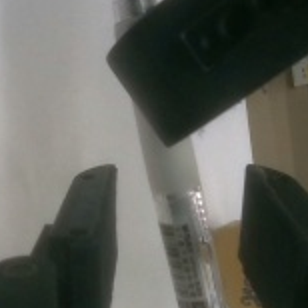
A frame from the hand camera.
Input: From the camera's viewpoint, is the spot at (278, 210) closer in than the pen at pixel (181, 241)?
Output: Yes
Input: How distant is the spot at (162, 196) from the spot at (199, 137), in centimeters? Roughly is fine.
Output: The real-world distance between the spot at (199, 137) and the spot at (162, 196) is approximately 24 cm.
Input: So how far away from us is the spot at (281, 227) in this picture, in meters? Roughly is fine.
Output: The camera sees the spot at (281, 227) at a depth of 0.08 m.
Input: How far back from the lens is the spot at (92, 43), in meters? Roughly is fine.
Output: In camera coordinates, the spot at (92, 43) has a depth of 0.21 m.
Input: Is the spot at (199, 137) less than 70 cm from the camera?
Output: Yes
